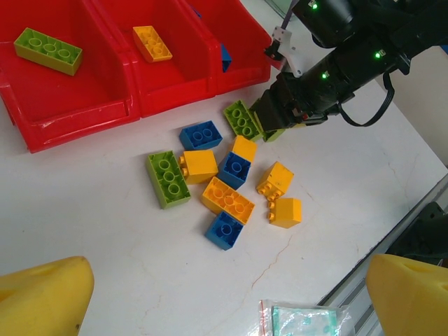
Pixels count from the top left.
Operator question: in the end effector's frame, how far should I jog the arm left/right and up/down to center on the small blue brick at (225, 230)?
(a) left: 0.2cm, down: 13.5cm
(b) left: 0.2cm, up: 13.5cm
a
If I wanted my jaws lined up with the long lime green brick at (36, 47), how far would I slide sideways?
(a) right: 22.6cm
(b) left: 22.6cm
b
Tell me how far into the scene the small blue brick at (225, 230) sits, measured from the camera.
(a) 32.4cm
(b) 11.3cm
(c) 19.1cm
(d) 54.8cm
a
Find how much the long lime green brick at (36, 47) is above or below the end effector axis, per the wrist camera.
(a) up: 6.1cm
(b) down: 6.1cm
a
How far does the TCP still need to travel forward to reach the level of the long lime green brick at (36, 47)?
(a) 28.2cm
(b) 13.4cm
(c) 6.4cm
a
